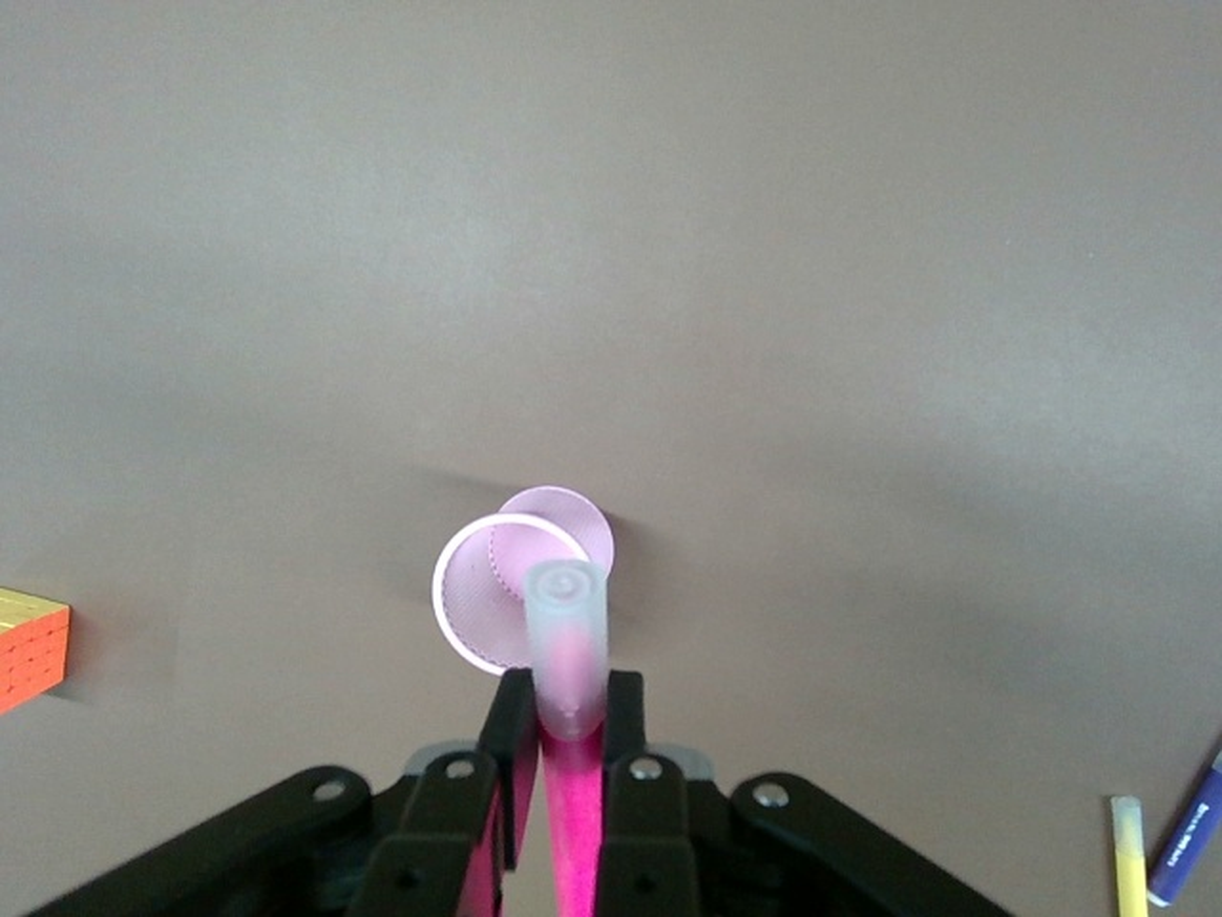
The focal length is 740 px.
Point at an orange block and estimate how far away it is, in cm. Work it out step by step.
Position in the image: (31, 648)
Opposite edges: (36, 597), (36, 696)
Size in the image = 696 - 597 = 99 px
Real size ≈ 6.9 cm
Distance = focal length * real size / size in the image = 740 * 6.9 / 99 = 51.6 cm
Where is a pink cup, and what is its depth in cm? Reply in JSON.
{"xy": [478, 595], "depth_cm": 44.6}
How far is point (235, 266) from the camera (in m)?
0.48
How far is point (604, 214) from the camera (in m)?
0.45
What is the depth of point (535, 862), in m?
0.52
